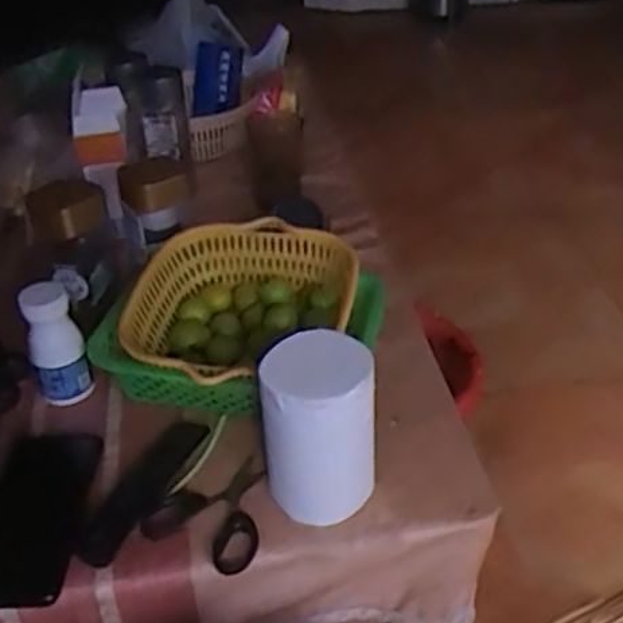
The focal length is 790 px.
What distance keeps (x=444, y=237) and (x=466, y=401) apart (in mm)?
648

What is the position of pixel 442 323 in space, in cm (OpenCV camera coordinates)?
(19.3, 1.8, 116.2)

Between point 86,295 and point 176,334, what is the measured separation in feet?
0.434

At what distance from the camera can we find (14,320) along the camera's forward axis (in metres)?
0.884

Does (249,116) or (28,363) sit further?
(249,116)

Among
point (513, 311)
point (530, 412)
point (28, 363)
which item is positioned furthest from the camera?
point (513, 311)

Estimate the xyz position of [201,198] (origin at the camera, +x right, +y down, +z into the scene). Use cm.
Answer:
(-15.4, -15.8, 110.7)

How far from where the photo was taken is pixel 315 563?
59.5cm

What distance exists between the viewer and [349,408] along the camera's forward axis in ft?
1.798

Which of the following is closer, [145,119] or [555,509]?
[145,119]

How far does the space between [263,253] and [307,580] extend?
32.0 centimetres

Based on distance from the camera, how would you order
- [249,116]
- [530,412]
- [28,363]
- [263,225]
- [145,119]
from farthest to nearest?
[530,412]
[249,116]
[145,119]
[263,225]
[28,363]

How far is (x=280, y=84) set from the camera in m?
1.259

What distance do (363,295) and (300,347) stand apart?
0.188m

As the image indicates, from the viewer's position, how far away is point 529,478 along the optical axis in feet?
3.812

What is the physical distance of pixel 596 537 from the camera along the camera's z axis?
43.91 inches

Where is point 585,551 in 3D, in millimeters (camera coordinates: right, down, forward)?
(391, 342, 1110)

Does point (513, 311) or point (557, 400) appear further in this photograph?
point (513, 311)

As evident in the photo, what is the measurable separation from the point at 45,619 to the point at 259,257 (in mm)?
373

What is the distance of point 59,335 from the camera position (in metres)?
0.688

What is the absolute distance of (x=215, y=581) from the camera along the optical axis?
1.919ft

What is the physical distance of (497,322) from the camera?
4.964ft
